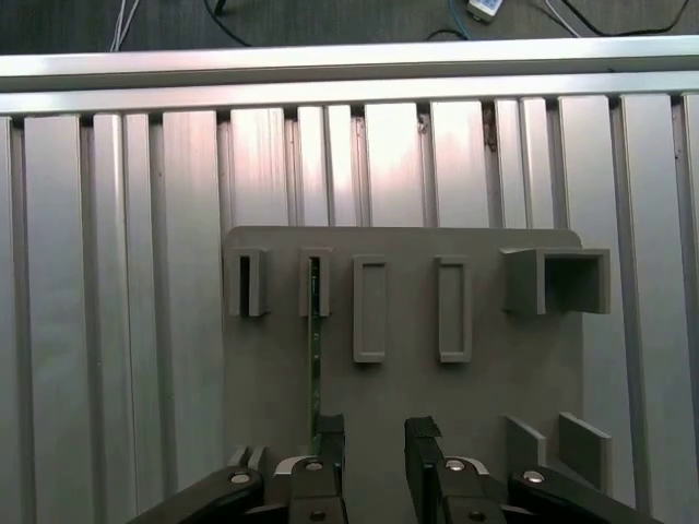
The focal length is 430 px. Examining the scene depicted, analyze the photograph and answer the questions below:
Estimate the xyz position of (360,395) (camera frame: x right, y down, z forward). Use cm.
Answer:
(0.7, 7.2, 24.5)

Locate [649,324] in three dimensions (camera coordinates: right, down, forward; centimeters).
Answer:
(18.2, 3.4, 25.8)

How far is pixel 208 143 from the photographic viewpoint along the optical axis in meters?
0.25

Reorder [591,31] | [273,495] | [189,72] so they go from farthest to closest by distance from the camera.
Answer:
1. [591,31]
2. [189,72]
3. [273,495]

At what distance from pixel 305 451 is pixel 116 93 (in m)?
0.23

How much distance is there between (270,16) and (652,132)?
3.526 feet

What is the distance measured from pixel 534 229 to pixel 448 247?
5.3cm

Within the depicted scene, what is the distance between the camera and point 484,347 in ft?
0.81

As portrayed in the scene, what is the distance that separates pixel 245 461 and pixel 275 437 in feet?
0.07

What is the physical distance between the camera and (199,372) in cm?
24.8

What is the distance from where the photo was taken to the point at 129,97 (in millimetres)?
252

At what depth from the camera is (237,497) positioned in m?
0.10

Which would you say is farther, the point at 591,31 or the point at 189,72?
the point at 591,31

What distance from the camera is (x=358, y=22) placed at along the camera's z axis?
110.3cm

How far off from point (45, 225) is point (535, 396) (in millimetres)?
300

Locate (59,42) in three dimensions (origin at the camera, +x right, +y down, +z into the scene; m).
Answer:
(-0.733, -0.576, 1.088)

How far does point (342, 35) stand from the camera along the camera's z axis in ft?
3.61

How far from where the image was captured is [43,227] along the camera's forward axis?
248mm

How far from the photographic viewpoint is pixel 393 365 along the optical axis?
0.806 feet

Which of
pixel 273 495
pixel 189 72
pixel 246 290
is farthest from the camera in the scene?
pixel 189 72

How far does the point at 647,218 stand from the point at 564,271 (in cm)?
7.3

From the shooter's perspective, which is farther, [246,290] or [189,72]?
[189,72]

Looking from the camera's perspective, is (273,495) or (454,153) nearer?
(273,495)
